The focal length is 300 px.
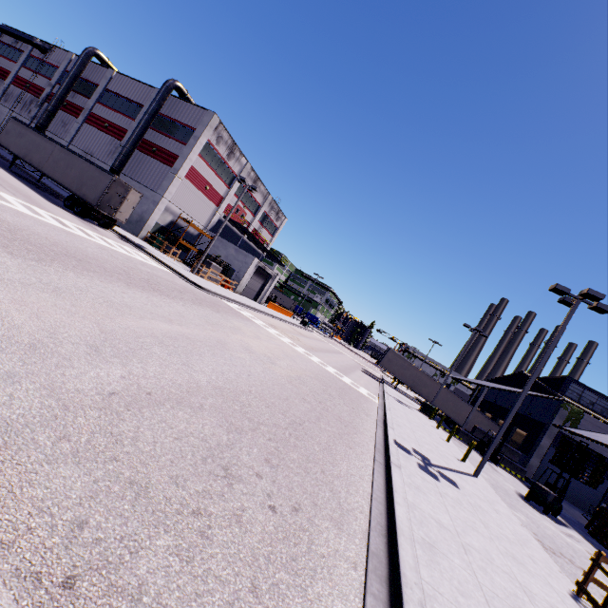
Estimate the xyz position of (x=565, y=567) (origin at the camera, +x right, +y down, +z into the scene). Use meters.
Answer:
(8.19, 8.25, 9.51)

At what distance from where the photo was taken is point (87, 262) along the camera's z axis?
11.5 metres

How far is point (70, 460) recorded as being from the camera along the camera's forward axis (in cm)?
331

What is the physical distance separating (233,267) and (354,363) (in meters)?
22.6

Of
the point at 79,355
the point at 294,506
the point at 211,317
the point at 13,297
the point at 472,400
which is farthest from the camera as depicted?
the point at 472,400

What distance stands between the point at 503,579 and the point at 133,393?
25.6 feet

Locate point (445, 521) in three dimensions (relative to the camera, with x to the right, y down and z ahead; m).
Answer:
(3.26, 5.01, 7.02)

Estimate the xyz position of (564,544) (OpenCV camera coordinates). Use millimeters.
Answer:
(10589, 9779, 12344)

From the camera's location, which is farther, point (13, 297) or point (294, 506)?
point (13, 297)

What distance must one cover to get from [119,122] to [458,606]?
4513 cm

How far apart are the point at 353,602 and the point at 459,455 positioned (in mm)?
16917

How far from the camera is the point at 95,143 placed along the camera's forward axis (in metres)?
34.6

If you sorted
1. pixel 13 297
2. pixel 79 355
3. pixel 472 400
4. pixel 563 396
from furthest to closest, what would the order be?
pixel 472 400, pixel 563 396, pixel 13 297, pixel 79 355

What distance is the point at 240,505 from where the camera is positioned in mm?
4129

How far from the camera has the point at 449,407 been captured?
36875mm

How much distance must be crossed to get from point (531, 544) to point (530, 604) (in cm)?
478

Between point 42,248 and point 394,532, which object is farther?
point 42,248

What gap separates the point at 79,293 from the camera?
8.09 metres

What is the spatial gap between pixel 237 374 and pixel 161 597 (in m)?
6.69

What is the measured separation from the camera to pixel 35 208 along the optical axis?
1574cm

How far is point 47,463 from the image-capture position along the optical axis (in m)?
3.12

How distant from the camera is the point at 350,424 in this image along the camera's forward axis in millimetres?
11344
